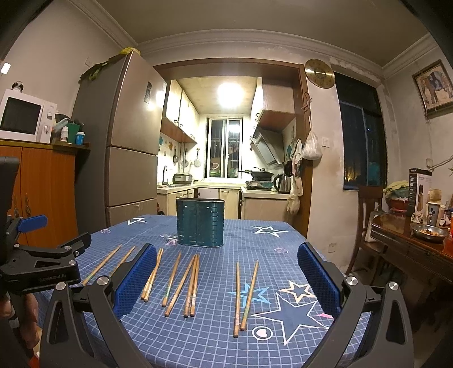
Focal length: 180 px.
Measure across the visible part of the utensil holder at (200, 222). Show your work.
Physical size ≈ 14.5 cm
Edges: (176, 222), (223, 223)
Size in pixels = √((223 - 176)² + (223 - 222)²) = 47 px
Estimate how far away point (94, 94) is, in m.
0.818
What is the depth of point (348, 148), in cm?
138.9
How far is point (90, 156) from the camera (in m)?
0.833
